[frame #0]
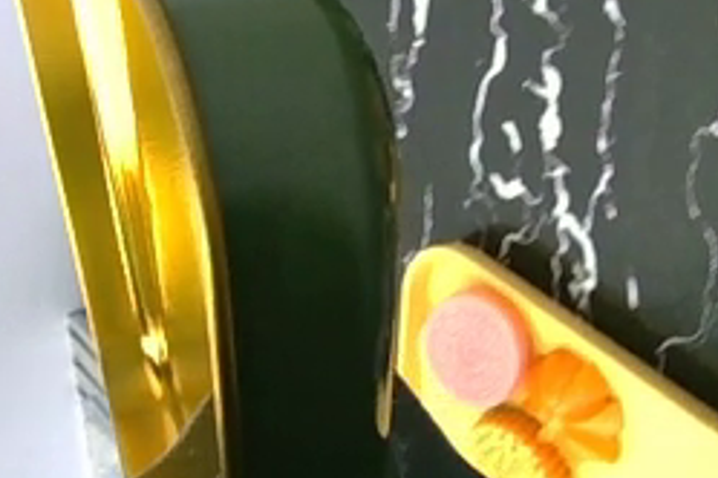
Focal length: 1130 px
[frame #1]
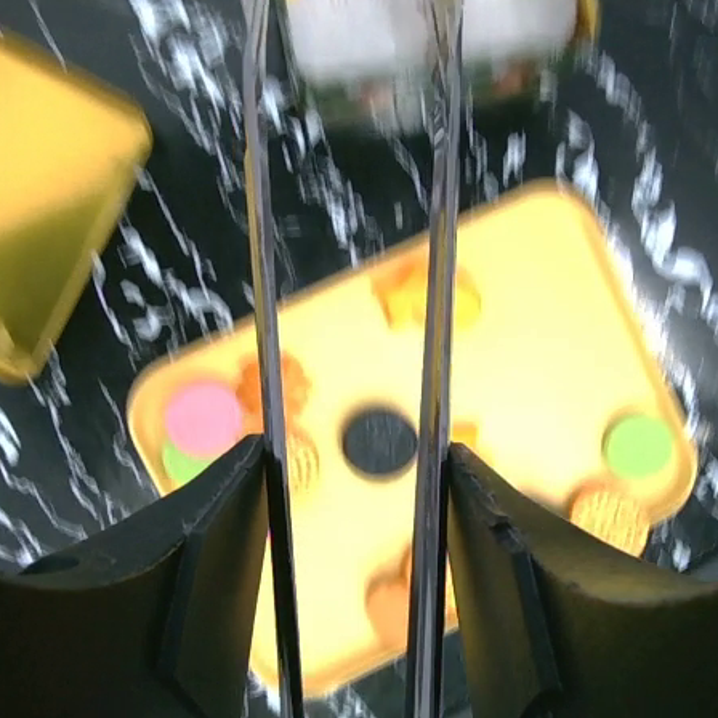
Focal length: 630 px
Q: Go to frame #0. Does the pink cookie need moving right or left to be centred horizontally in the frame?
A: left
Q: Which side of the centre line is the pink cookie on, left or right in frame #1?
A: left
